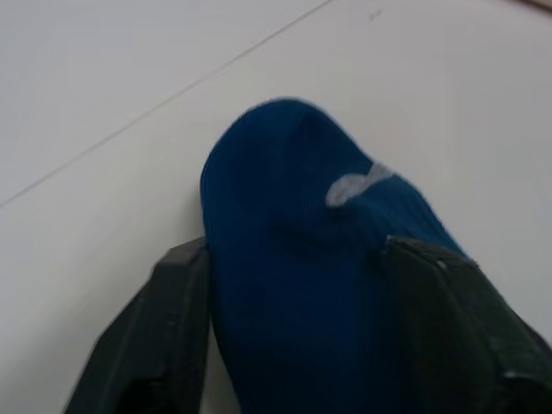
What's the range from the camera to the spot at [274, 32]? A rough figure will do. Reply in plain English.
About 8 inches from the camera.
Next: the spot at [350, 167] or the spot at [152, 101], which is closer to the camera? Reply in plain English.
Looks like the spot at [350, 167].
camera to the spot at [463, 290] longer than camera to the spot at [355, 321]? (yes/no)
no
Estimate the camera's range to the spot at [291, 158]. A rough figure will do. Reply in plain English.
Around 4 inches.
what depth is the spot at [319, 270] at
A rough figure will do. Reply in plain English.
It's about 4 inches away.
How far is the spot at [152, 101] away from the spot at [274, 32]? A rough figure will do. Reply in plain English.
Straight line: 3 inches.
